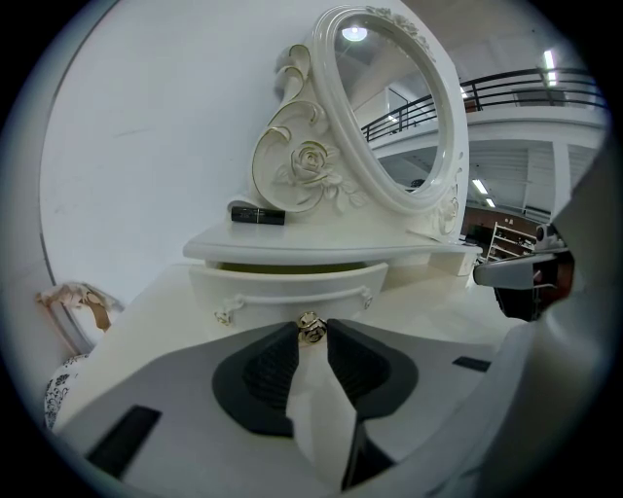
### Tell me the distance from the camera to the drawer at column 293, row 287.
4.2 in

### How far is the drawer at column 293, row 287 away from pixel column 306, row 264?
0.8 in

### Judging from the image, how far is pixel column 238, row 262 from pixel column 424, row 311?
10.3 in

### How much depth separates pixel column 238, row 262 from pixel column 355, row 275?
1.1 in

